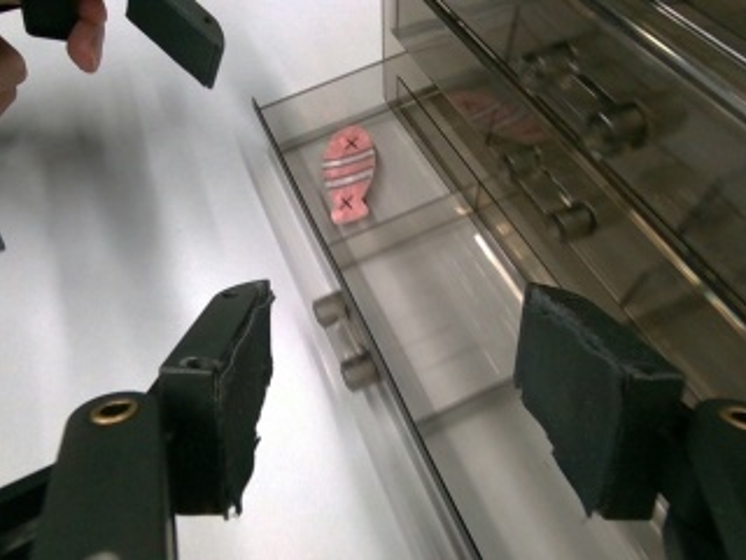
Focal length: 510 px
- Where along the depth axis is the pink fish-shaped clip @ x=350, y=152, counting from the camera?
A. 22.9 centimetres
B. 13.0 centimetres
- A
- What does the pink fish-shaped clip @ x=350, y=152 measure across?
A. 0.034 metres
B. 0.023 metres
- B
